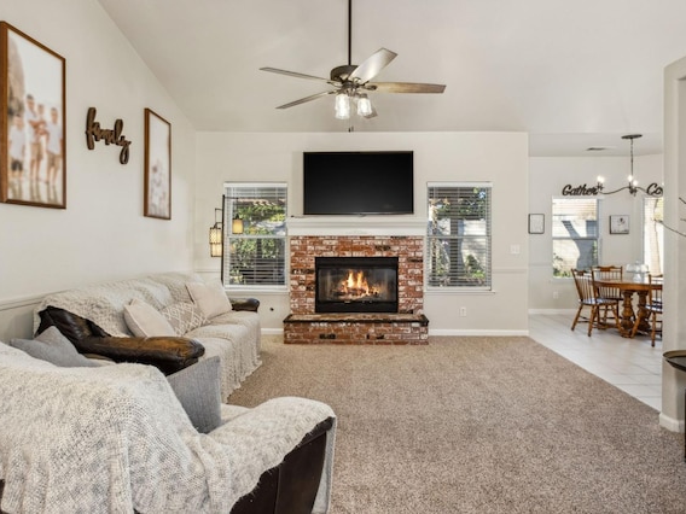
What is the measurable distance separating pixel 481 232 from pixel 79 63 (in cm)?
491

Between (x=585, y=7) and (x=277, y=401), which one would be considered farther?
(x=585, y=7)

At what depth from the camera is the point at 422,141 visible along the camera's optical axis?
616 centimetres

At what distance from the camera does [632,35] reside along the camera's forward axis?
4227 millimetres

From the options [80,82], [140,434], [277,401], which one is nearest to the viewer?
[140,434]

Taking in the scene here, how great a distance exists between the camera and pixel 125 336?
3.19m

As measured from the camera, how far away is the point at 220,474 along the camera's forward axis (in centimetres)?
116

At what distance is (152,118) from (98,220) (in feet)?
4.88

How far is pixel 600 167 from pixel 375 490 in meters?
7.57

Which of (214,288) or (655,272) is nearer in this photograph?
(214,288)

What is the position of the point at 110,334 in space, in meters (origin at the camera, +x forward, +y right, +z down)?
(3.07, -1.53, 0.51)

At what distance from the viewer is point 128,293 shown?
3.62 meters

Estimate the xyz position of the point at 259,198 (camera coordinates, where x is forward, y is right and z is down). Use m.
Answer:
(6.32, -1.14, -0.80)

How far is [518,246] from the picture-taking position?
20.1 feet

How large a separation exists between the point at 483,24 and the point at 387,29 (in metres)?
0.89

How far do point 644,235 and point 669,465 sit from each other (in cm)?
651

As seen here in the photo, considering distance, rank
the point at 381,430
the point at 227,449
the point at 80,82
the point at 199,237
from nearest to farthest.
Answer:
the point at 227,449 < the point at 381,430 < the point at 80,82 < the point at 199,237

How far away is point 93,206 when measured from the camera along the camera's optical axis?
3791 mm

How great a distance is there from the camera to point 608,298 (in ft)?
20.8

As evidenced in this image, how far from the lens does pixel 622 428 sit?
9.86ft

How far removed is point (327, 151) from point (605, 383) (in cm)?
415

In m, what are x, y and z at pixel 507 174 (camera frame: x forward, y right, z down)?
(6.13, 2.20, -1.10)

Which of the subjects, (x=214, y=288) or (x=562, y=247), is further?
(x=562, y=247)
